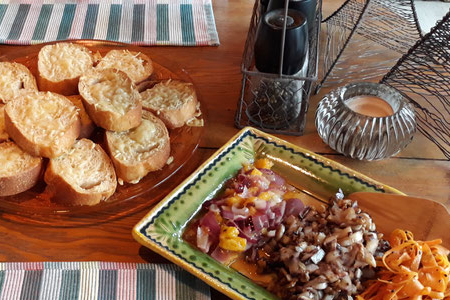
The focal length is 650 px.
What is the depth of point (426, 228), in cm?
61.3
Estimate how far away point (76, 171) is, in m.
0.69
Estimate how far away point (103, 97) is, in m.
0.74
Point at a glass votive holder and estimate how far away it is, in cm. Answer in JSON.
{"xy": [366, 121], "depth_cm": 69.1}
